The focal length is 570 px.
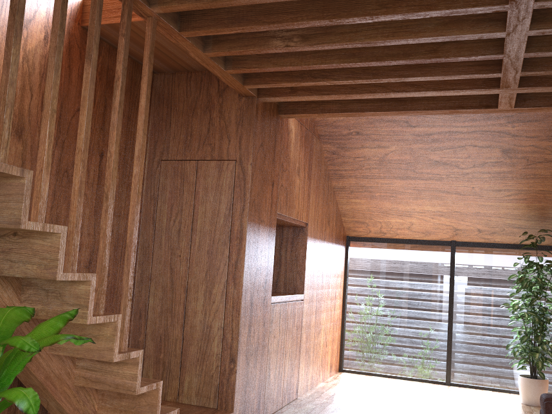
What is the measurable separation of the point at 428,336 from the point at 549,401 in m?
3.38

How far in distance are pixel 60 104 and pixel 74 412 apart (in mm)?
1703

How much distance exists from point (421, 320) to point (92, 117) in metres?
4.26

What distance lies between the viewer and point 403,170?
554 centimetres

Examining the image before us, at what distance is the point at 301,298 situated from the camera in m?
5.04

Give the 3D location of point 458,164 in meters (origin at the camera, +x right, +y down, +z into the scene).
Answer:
(1.70, -0.40, 5.29)

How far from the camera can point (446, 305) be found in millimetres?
6214

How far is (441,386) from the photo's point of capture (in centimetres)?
603

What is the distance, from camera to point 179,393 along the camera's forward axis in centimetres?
385

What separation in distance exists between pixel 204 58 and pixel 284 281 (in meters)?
2.51

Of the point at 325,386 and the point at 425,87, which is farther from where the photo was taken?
the point at 325,386

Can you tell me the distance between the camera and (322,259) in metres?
5.68

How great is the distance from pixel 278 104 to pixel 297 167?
68 centimetres

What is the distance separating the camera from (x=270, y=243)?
4268 mm

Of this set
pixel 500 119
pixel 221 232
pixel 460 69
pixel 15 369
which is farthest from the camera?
pixel 500 119

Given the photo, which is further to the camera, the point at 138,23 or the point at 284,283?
the point at 284,283

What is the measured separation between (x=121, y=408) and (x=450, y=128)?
3549 mm

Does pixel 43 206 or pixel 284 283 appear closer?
pixel 43 206

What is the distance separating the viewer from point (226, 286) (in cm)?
384

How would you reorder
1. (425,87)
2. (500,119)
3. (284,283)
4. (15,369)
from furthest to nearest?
(284,283)
(500,119)
(425,87)
(15,369)

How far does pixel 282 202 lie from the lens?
14.8 feet

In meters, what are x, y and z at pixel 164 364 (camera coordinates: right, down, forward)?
(-0.77, 1.09, 3.92)

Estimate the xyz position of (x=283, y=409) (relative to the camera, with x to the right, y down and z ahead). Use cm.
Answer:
(6, 164, 459)
